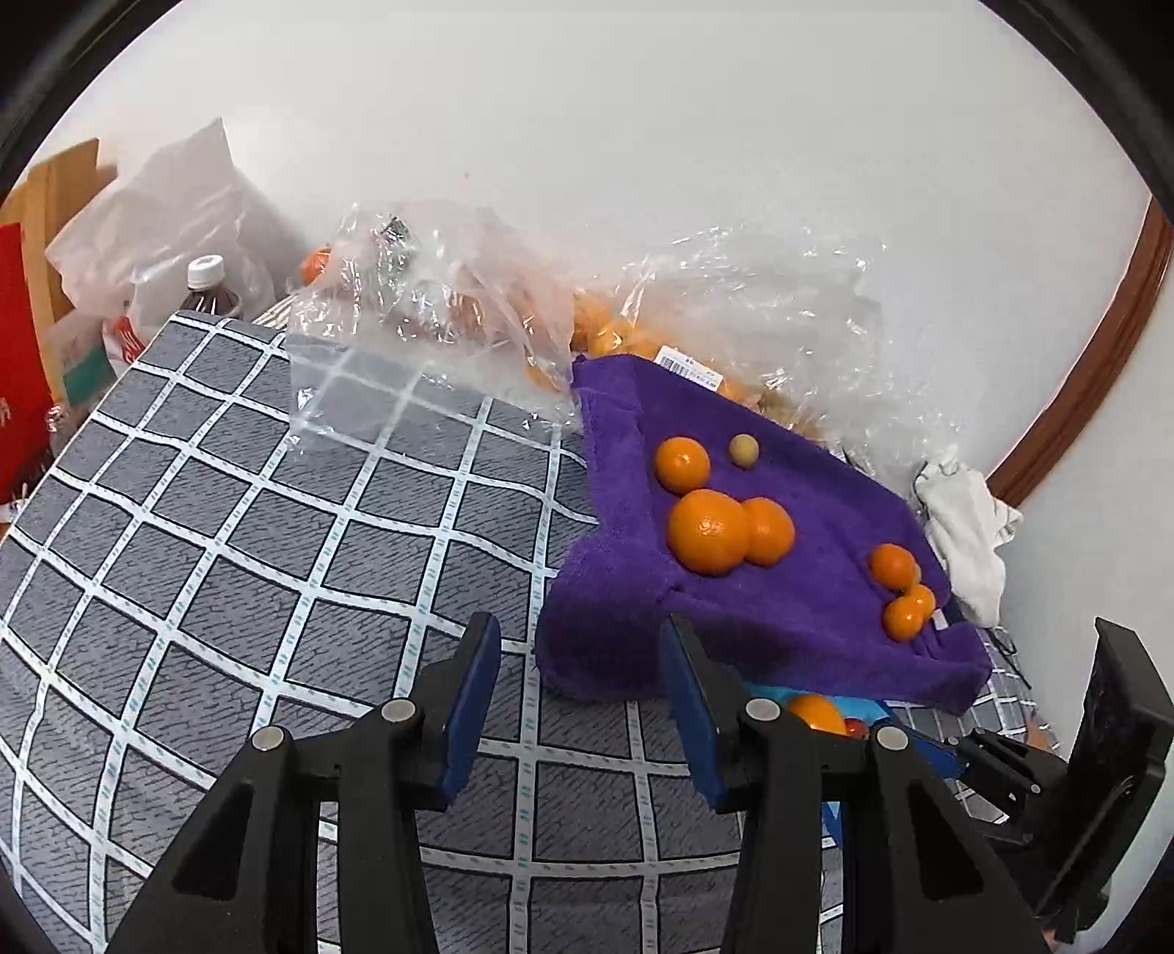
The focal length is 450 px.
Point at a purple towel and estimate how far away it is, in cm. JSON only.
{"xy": [821, 647], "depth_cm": 17.3}
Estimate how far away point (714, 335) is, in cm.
38.2
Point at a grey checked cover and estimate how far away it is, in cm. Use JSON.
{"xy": [202, 581], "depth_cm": 11.5}
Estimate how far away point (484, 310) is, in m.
0.25
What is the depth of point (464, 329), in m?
0.24
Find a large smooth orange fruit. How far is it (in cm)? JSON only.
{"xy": [682, 461], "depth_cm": 24.4}
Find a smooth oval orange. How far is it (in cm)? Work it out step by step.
Position in the image: (706, 521)
Opposite edges: (708, 489), (708, 575)
Size in the image = 575 - 489 = 86 px
Real size ≈ 4.1 cm
Distance = focal length · real size / size in the image = 450 · 4.1 / 86 = 21.5 cm
